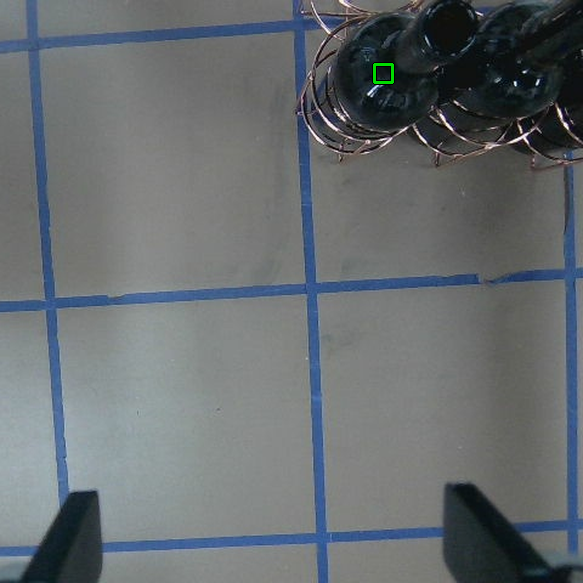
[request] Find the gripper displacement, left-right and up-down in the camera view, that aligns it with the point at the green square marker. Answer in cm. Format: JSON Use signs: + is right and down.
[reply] {"right_cm": 8.2, "down_cm": -17.3}
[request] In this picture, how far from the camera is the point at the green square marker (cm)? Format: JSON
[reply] {"value_cm": 33.7}
